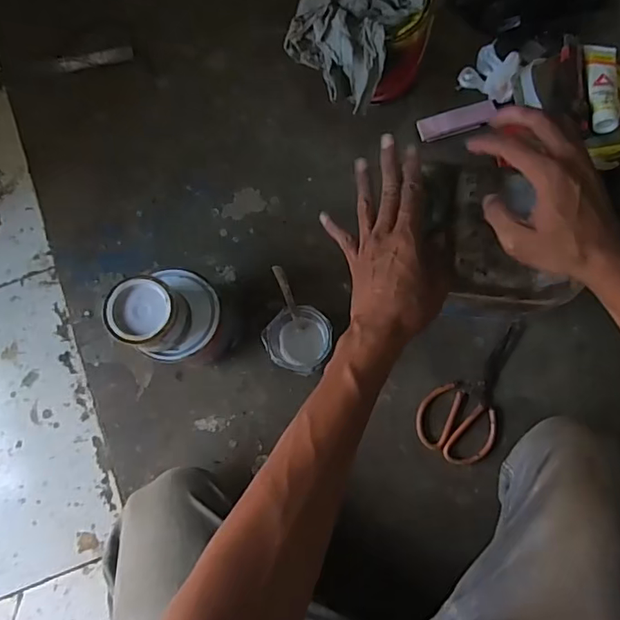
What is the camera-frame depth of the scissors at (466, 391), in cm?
69.3
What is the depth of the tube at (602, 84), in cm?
59.3
